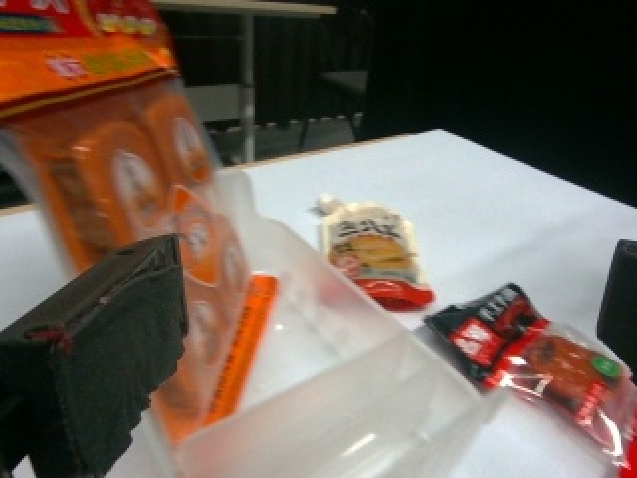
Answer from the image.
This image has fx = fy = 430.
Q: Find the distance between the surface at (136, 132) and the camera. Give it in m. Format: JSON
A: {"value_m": 0.208}
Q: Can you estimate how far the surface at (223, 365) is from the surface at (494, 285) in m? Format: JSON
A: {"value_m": 0.251}
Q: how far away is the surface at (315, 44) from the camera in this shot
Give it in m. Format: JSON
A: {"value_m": 2.430}
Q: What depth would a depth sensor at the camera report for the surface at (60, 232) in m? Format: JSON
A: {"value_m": 0.161}
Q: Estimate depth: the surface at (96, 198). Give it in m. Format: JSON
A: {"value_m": 0.172}
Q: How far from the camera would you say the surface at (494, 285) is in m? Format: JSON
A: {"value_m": 0.380}
